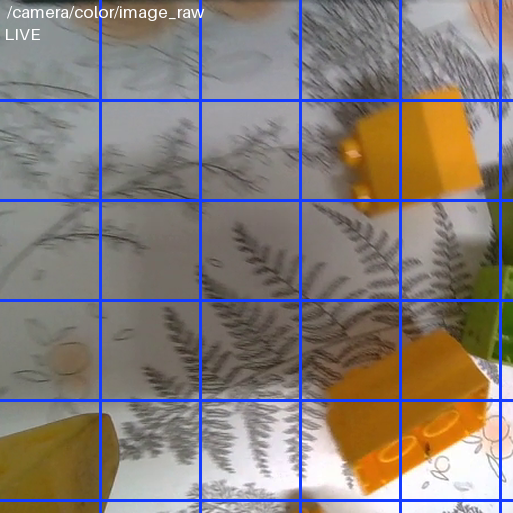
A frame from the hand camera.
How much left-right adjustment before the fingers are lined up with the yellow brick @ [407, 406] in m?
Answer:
Right: 0.026 m.
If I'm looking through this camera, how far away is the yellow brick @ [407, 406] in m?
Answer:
Roughly 0.126 m.
